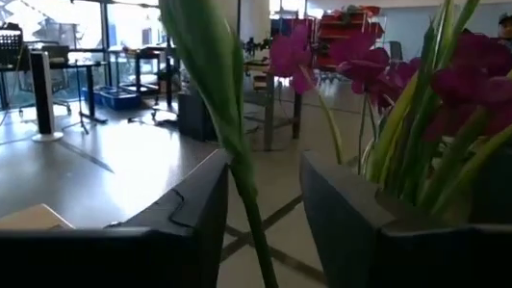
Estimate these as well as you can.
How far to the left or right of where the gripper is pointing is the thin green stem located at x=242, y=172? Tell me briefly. 1.0 cm to the left, more or less.
